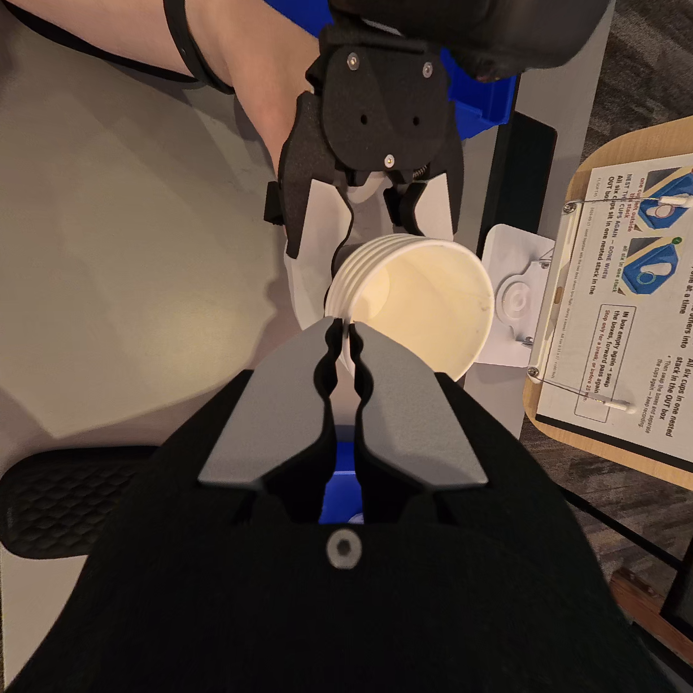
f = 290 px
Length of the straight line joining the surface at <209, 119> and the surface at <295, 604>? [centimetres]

43 centimetres

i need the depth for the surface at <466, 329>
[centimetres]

18 centimetres

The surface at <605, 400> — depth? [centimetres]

31 centimetres

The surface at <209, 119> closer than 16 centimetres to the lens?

No

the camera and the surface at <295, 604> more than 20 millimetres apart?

Yes

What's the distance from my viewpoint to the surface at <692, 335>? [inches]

11 inches

